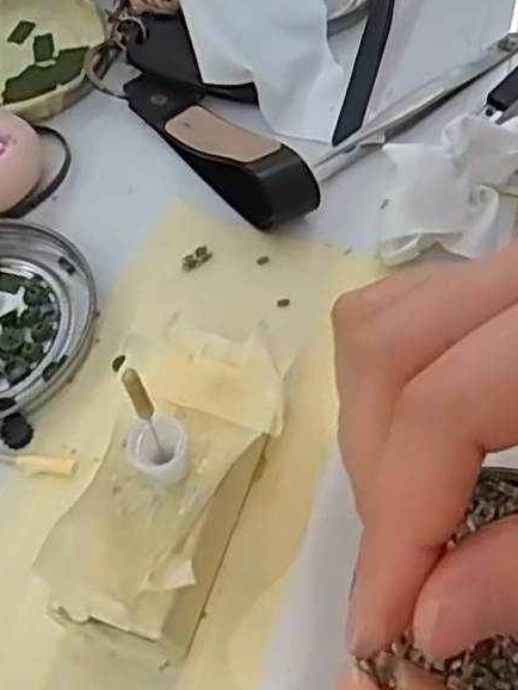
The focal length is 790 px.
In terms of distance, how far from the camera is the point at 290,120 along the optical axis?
312 mm

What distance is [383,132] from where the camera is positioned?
0.303 m

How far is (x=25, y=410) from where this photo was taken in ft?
0.882

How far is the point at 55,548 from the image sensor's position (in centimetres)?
20.6

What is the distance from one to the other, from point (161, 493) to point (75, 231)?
0.124 m

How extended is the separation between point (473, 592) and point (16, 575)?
15.2 cm

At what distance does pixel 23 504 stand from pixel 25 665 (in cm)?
4.3

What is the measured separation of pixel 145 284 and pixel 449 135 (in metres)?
0.120

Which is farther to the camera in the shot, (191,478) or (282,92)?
(282,92)

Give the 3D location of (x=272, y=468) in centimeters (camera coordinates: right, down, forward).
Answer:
(0.5, 3.5, 24.7)

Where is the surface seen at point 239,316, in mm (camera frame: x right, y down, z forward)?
(-6, -11, 278)

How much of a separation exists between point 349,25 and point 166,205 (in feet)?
0.402

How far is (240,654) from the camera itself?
0.749 feet

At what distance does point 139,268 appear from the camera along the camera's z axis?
0.955ft

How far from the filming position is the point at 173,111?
0.323 metres

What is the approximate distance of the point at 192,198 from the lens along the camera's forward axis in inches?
11.92

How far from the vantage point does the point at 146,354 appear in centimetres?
23.9

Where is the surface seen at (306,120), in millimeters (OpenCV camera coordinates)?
(19, -91, 312)
